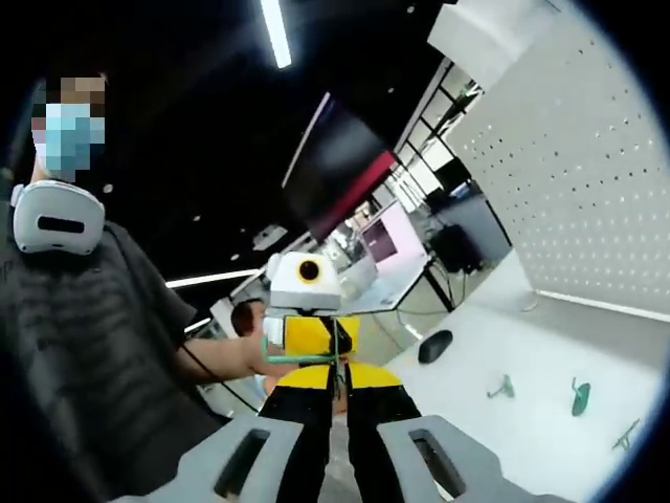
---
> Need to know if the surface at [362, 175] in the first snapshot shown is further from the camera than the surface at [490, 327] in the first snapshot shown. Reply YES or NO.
YES
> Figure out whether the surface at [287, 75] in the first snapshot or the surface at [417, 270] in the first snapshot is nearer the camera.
the surface at [417, 270] in the first snapshot
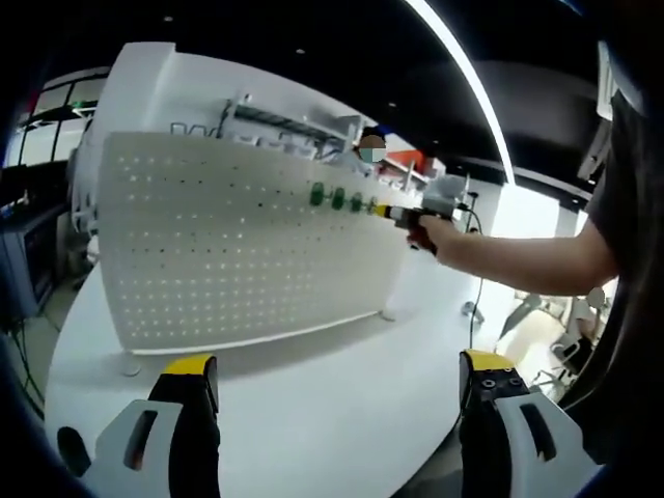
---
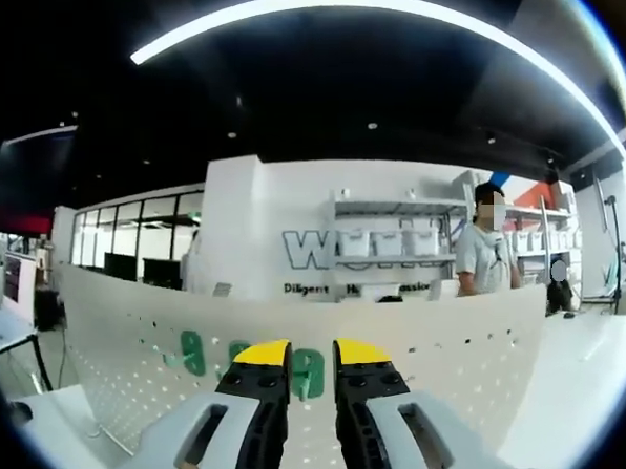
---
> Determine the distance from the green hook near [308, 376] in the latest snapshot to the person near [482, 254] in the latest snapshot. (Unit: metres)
1.285 m
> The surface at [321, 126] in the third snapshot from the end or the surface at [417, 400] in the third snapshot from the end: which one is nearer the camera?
the surface at [417, 400] in the third snapshot from the end
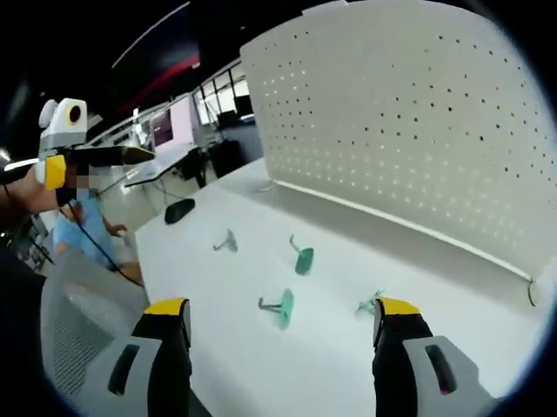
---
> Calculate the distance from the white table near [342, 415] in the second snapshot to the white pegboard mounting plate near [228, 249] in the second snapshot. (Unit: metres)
0.329 m
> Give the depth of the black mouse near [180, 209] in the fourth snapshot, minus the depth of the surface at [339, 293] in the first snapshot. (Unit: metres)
0.189 m
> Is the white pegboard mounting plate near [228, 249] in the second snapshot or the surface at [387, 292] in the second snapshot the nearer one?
the white pegboard mounting plate near [228, 249] in the second snapshot
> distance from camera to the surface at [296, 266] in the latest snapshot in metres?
0.252 m
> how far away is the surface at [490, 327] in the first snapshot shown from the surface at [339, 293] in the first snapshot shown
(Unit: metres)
0.367 m
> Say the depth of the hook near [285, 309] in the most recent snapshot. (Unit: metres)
0.188 m
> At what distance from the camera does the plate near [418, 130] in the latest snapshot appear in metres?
0.179 m
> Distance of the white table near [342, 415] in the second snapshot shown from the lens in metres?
0.292 m
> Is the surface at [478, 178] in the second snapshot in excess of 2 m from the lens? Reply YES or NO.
YES
